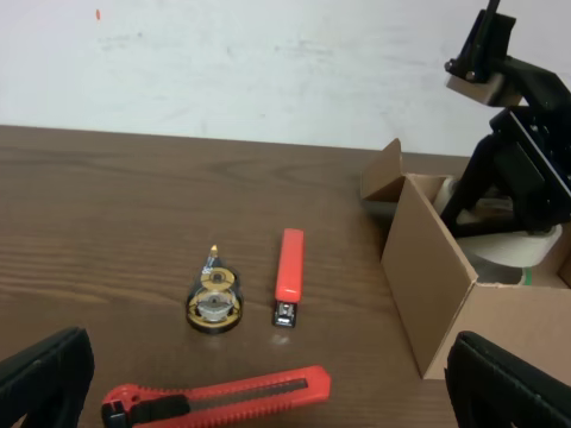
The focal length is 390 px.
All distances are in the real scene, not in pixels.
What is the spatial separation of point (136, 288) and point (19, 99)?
1.383ft

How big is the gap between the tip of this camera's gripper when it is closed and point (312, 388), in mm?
185

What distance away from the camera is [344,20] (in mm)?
524

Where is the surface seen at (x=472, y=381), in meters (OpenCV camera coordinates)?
(0.041, 0.037, 0.087)

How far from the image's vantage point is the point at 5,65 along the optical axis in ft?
1.729

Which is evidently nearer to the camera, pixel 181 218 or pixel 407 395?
pixel 407 395

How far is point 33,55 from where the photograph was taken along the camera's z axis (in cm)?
52.2

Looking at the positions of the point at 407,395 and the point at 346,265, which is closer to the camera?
the point at 407,395

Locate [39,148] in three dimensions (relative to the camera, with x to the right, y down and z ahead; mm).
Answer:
(-342, -92, 520)

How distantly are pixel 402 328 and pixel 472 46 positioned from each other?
8.55 inches

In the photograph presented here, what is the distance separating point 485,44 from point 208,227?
0.956ft

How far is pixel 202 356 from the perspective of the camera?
0.920ft

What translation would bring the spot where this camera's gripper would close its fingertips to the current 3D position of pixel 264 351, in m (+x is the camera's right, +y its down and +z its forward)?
(-0.011, 0.069, 0.195)

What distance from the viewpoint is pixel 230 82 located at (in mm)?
558

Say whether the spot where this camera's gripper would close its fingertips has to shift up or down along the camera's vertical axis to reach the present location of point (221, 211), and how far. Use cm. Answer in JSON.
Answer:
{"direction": "up", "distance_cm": 3.7}

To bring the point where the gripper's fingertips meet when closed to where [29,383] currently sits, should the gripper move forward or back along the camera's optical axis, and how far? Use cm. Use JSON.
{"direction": "back", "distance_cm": 2.4}

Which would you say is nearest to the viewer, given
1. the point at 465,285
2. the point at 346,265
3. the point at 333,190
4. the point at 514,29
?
the point at 465,285

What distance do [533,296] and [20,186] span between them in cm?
51.0

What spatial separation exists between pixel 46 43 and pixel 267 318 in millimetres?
491

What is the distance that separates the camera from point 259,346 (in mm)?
293

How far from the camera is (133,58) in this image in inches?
20.99

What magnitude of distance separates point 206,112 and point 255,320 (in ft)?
1.218

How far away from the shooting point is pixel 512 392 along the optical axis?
7.4cm

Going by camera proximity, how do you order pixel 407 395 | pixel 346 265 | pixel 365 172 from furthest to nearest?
pixel 365 172
pixel 346 265
pixel 407 395

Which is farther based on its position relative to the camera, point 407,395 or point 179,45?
point 179,45

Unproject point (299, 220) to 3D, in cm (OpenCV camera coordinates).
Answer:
(1.5, 0.8, 44.3)

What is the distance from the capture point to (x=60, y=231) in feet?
1.245
